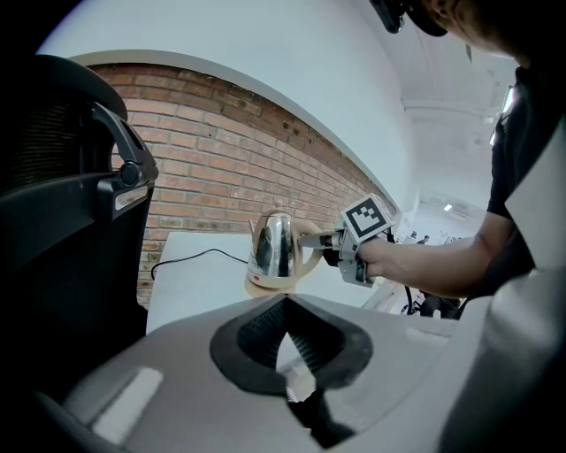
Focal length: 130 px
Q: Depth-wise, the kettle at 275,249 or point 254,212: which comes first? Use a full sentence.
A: Of the two, the kettle at 275,249 and point 254,212, the one nearest the camera is the kettle at 275,249.
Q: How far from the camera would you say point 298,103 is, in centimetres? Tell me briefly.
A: The distance between the lens and point 298,103 is 48.7 centimetres.
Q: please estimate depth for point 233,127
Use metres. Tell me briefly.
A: Point 233,127 is at a depth of 0.506 metres.
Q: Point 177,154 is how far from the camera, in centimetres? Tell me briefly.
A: Along the camera's viewing axis, point 177,154 is 41.9 centimetres out.
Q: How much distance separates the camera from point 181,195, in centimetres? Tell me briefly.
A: From the lens, point 181,195 is about 48.6 centimetres away.
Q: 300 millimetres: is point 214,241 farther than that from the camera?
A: Yes.
